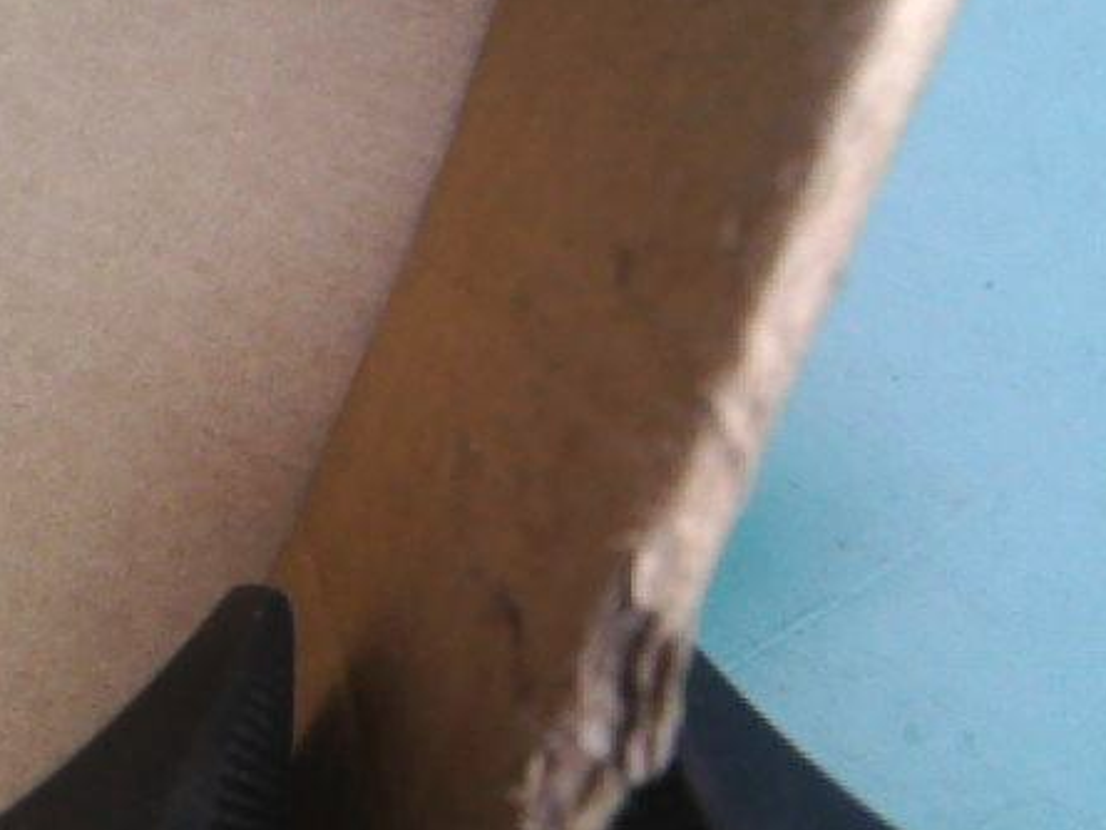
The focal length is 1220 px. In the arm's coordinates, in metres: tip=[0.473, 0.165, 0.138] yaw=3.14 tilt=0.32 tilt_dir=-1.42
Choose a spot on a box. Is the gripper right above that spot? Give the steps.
Box: pixel (162, 212)
Where the gripper would land: (440, 677)
Error right in the picture ≈ -0.038 m
Error up in the picture ≈ 0.048 m
Picture right, in the arm's axes = (cos(yaw), sin(yaw)) = (cos(3.14), sin(3.14)) = (-1.000, 0.002)
Picture up, in the arm's axes = (-sin(yaw), cos(yaw)) = (-0.002, -1.000)
Move = error right · picture right + error up · picture up = -0.038 · (-1.000, 0.002) + 0.048 · (-0.002, -1.000) = (0.038, -0.048) m
Goal = tip + move = (0.473, 0.165) + (0.038, -0.048) = (0.511, 0.117) m
Distance to move = √(0.038² + (-0.048)²) = 0.061 m
Lined up (within 0.02 m)? 0.061 ≥ 0.02, so no
